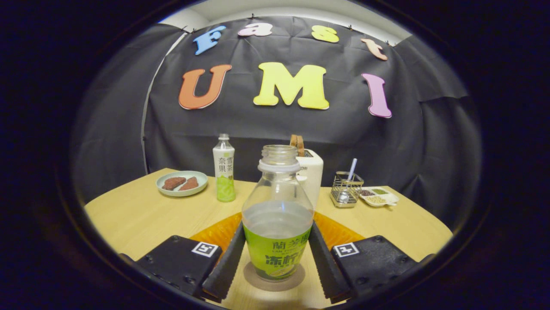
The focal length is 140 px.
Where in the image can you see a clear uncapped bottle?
[277,215]

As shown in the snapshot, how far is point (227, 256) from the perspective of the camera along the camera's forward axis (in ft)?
0.20

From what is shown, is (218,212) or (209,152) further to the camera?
(209,152)

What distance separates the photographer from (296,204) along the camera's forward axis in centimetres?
10.0

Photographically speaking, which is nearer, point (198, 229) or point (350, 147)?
point (198, 229)

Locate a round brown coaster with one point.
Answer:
(275, 287)

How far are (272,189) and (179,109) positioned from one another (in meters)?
0.77

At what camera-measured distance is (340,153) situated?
58.5cm

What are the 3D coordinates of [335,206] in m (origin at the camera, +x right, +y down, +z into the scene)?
(0.176, 0.171, 0.380)

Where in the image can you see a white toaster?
(310,172)

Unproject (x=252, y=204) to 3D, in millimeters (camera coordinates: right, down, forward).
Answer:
(-21, 42, 103)

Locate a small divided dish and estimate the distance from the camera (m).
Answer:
[378,196], 0.392 m

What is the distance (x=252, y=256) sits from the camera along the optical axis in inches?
4.02

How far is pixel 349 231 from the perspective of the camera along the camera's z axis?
8.7 centimetres

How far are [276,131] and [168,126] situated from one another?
0.61 meters

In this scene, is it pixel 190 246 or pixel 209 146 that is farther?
pixel 209 146

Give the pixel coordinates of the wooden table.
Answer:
[129,215]

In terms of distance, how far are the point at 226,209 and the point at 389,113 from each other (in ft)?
2.90

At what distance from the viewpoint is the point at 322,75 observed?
546 mm

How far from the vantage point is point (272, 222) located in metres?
0.09

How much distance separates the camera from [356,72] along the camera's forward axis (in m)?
0.52

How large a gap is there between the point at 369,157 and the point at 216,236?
2.326 feet

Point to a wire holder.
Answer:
(346, 189)
